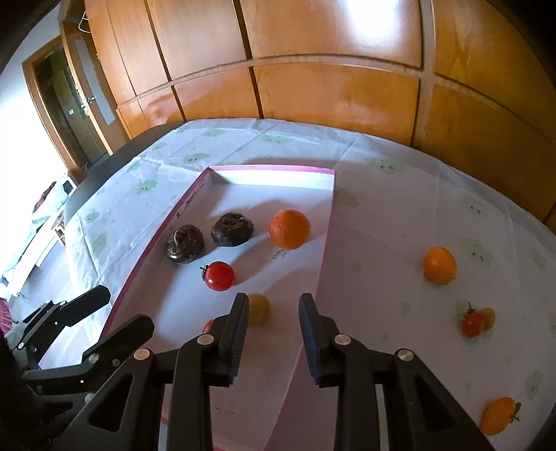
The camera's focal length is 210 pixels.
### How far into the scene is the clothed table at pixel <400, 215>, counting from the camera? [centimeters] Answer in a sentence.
Relative to the camera, the clothed table at pixel <400, 215> sits at a depth of 22.4 centimeters.

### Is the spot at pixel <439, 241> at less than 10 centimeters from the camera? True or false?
False.

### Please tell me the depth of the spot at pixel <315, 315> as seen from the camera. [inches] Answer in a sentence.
Along the camera's viewing axis, the spot at pixel <315, 315> is 3.8 inches out.

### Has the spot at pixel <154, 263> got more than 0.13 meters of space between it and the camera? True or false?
True.

